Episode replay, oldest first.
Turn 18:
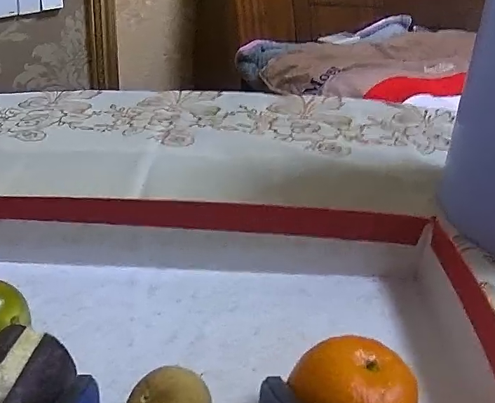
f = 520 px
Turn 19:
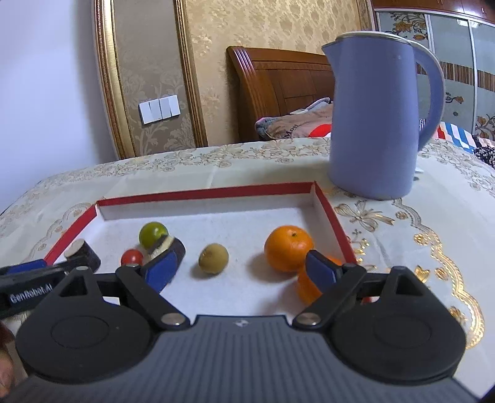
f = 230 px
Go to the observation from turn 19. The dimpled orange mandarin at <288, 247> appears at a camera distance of 7.4in.
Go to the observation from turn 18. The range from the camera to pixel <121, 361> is 7.5in.
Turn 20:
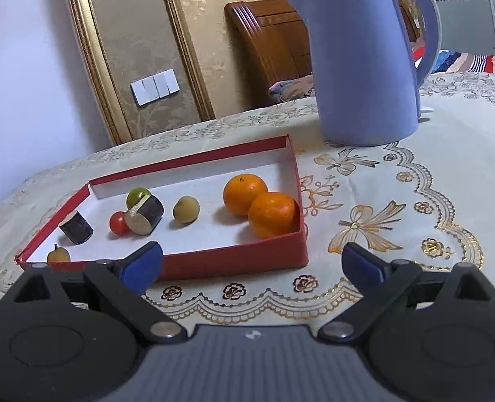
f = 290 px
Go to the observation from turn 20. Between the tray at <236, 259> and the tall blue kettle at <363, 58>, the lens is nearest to the tray.
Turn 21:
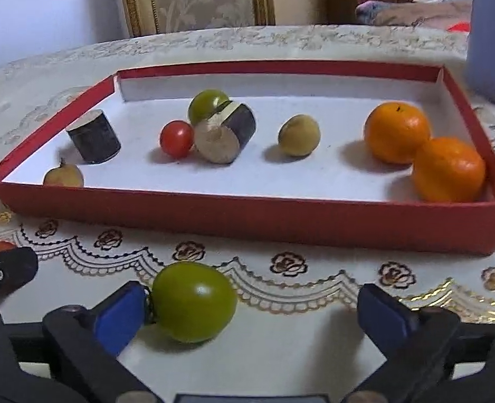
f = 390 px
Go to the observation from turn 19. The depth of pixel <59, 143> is 28.1in.
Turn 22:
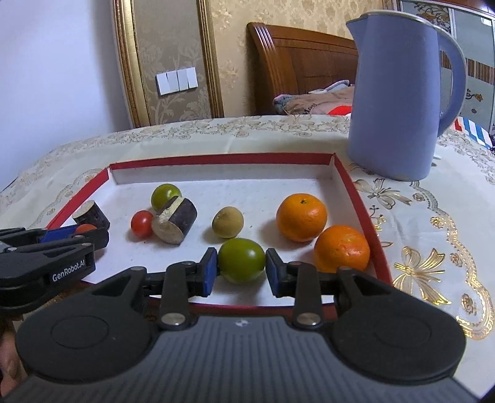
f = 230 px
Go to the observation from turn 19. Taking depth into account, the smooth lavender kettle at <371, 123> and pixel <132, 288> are 12.3in apart.
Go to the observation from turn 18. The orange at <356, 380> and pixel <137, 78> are 40.2in apart.
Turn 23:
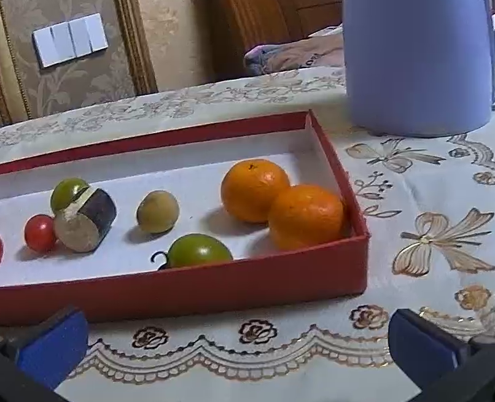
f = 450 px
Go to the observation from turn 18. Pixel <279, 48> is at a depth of 43.1in.
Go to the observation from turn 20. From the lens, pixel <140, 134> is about 40.1in away.
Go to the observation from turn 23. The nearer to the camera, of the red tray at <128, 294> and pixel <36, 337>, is pixel <36, 337>.
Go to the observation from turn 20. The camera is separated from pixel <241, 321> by 7.5in.
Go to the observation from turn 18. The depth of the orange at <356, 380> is 5.8in.
